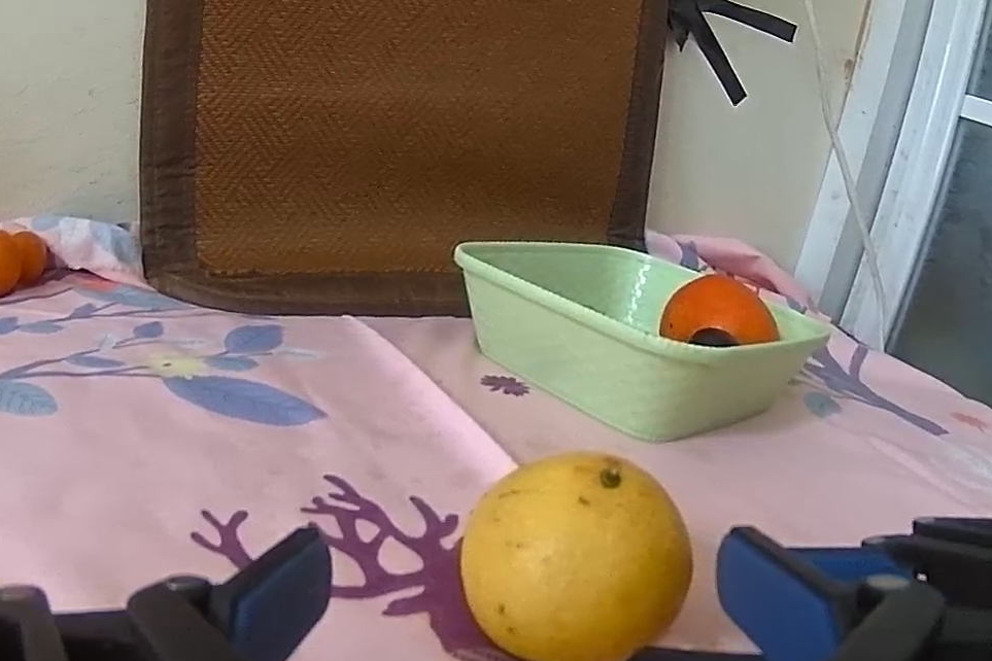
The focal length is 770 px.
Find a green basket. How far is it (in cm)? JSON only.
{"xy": [619, 375], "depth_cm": 34.6}
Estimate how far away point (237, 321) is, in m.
0.39
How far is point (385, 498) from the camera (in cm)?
26.3
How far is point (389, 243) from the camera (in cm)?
52.6
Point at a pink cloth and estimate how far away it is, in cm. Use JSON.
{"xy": [53, 457], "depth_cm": 22.8}
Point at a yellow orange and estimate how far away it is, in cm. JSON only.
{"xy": [577, 560], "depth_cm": 18.5}
